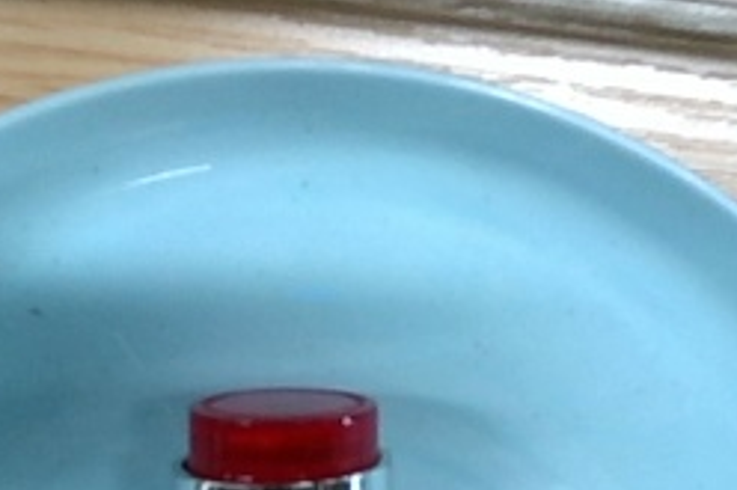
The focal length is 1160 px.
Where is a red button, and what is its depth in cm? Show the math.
Position in the image: (257, 435)
Endpoints: (191, 436), (375, 436)
Span in the image = 375 - 191 = 184 px
Actual span ≈ 2.3 cm
Distance = focal length · actual span / span in the image = 1160 · 2.3 / 184 = 14.5 cm
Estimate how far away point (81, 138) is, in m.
0.148
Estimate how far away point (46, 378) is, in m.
0.159
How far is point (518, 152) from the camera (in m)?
0.152
